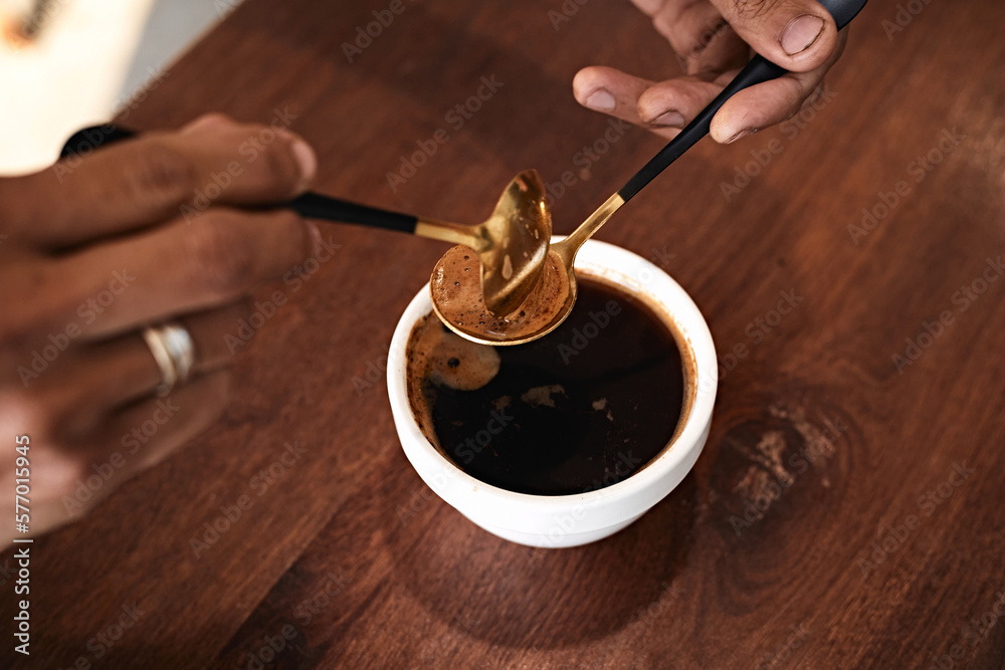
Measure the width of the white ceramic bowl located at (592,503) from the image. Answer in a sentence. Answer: The real-world width of the white ceramic bowl located at (592,503) is close to 10.0 centimetres.
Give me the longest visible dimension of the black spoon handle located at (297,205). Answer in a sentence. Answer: End to end, the black spoon handle located at (297,205) spans about 9.9 centimetres.
